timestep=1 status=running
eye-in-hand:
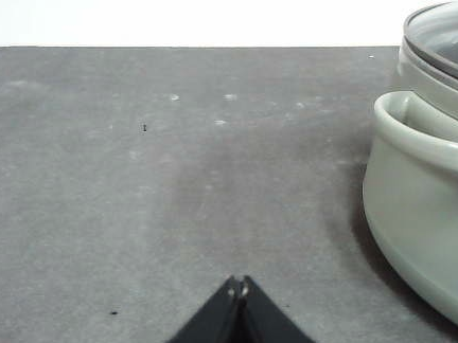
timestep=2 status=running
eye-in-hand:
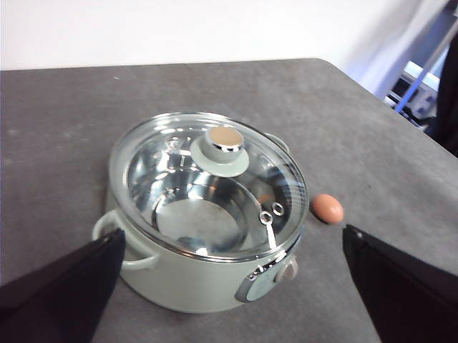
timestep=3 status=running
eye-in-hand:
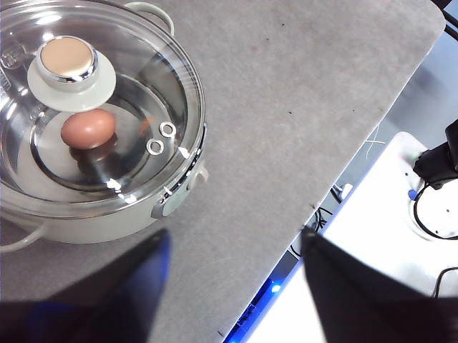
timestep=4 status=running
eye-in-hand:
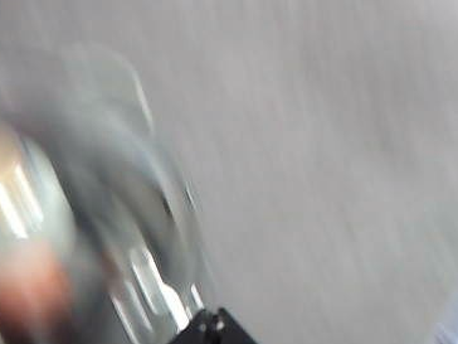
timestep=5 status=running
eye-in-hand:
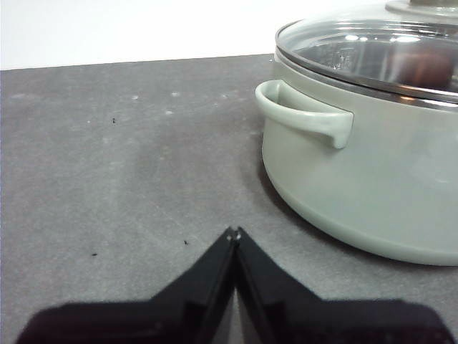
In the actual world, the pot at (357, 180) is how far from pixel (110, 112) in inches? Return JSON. {"value_in": 15.7}
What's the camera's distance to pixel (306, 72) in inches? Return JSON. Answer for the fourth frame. {"value_in": 25.1}
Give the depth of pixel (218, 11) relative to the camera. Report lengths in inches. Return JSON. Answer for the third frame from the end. {"value_in": 22.9}
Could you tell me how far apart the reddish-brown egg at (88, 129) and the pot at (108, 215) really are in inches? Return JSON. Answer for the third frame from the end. {"value_in": 4.5}
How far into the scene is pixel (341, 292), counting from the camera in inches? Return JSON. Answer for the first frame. {"value_in": 11.5}
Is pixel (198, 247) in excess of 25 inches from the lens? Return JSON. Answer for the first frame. {"value": false}
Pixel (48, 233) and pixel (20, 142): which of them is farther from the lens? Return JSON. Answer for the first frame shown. {"value": "pixel (20, 142)"}
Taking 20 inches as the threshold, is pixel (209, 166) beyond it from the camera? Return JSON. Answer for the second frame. {"value": false}
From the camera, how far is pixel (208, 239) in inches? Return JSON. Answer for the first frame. {"value_in": 13.2}
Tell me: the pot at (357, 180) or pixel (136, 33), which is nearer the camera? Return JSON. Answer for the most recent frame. {"value": "pot at (357, 180)"}
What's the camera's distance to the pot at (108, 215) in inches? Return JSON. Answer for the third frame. {"value_in": 11.3}
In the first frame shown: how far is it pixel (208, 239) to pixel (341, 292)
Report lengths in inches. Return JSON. {"value_in": 3.9}
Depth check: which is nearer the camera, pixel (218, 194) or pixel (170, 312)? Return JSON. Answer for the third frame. {"value": "pixel (170, 312)"}
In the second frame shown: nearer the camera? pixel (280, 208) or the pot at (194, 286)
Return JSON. {"value": "pot at (194, 286)"}
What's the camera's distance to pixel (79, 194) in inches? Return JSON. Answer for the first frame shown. {"value_in": 15.1}
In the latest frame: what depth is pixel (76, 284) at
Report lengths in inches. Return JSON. {"value_in": 9.6}
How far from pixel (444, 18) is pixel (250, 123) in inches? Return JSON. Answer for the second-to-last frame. {"value_in": 12.2}
